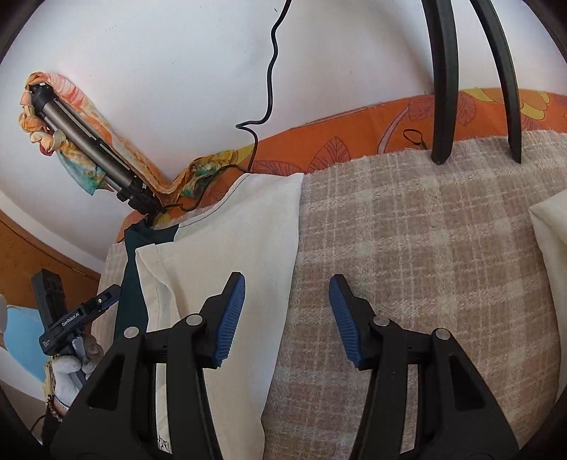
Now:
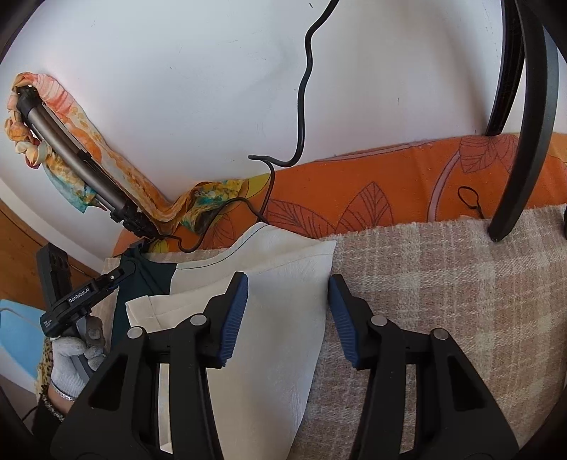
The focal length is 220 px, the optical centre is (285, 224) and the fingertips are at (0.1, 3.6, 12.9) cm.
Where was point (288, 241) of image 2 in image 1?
[267, 180]
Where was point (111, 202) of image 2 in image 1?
[119, 181]
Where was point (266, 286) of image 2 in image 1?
[252, 214]
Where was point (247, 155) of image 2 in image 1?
[235, 125]
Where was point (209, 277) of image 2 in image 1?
[207, 224]
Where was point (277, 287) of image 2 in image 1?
[260, 213]
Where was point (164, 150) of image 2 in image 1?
[166, 132]
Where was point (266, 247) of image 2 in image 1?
[250, 188]
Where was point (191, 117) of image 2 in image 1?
[188, 100]
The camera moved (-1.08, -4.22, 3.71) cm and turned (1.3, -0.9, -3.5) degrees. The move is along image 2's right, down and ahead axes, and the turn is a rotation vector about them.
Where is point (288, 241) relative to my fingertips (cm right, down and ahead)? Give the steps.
Same point in image 1: (267, 180)
Lens distortion: small
With the camera's turn undone = (267, 180) rotated by (-1.3, 0.9, 3.5) degrees = (273, 184)
Parallax in y = 184 - 241 = -57 px
Pixels from centre = 184 - 224 = -40 px
Depth = (focal length * move down - pixels from centre * move ahead) / parallax = (220 * (-4.22) - (-40) * 3.71) / (-57) = (-928.4 - (-148.4)) / (-57) = -780 / (-57) = 13.7 cm
Right of the camera = (x - centre x) * depth / focal length = (288 - 285) * 13.7 / 220 = 0.2 cm
Down from the camera = (y - centre y) * depth / focal length = (241 - 224) * 13.7 / 220 = 1.1 cm
From the fingertips = (right, down, depth) - fingertips = (0.2, 1.1, 13.7) - (0.1, 3.6, 12.9) = (0.1, -2.5, 0.8) cm
Between the fingers? no
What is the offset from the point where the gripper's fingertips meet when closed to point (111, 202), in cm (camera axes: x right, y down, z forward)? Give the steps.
Same point in image 1: (119, 181)
Lens distortion: too large to triangulate
Depth by eye: about 20.3 cm
Right of the camera: about -20.9 cm
Down from the camera: about -2.6 cm
From the fingertips = (right, down, depth) - fingertips = (-20.9, -2.6, 20.3) - (0.1, 3.6, 12.9) = (-21.0, -6.2, 7.4) cm
Between the fingers? no
